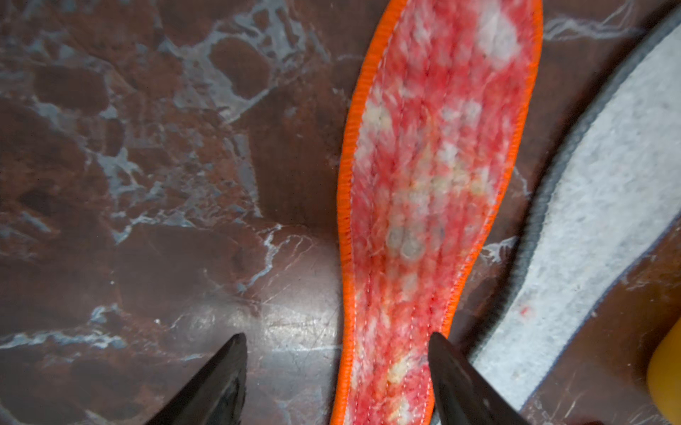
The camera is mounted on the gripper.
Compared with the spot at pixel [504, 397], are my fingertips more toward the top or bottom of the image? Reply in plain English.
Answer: The fingertips are closer to the top edge than the spot at pixel [504, 397].
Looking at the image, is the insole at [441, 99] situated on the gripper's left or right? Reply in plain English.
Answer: It's right for the insole at [441, 99].
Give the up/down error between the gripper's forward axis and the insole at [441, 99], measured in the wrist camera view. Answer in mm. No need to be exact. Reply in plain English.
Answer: Go 83 mm up.
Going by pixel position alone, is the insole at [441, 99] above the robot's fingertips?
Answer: Yes.
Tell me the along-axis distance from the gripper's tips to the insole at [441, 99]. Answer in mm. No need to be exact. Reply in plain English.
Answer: 36 mm in the pointing direction.
